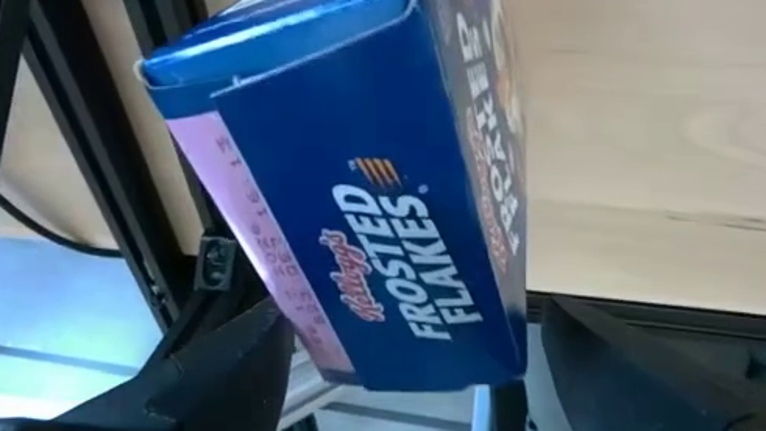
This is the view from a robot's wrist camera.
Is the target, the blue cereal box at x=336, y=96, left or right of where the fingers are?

Left!

